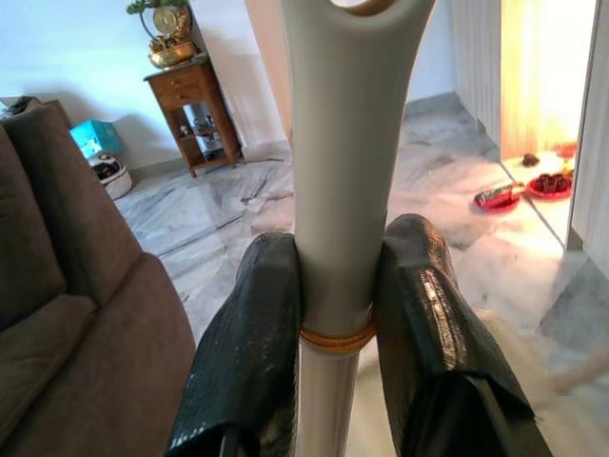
Question: Find the depth of the spot at (411, 49). Round it. Tell me briefly.
Answer: 6 cm from the camera.

Question: What's the distance to the broom handle located at (339, 172) from the camera position? Round it. Answer in a sentence.
Answer: Its depth is about 7 cm.

Question: Tell me if the spot at (345, 248) is farther away than the spot at (140, 403).
Answer: no

Question: How much larger is the depth of the spot at (572, 300) than that of the spot at (379, 188)? Round it. Tell me briefly.
Answer: Close to 96 cm.

Question: Could you tell me how far apart the spot at (140, 403) and the broom handle located at (339, 172) really are? Round it. Tell me briefly.
Answer: Looks like 97 cm.

Question: farther from camera: the spot at (85, 235) than the spot at (337, 187)?
Answer: yes

Question: Find the real distance, not the image one, between the spot at (379, 188) and the spot at (572, 300). Round it. Answer in a sentence.
Answer: They're about 120 cm apart.

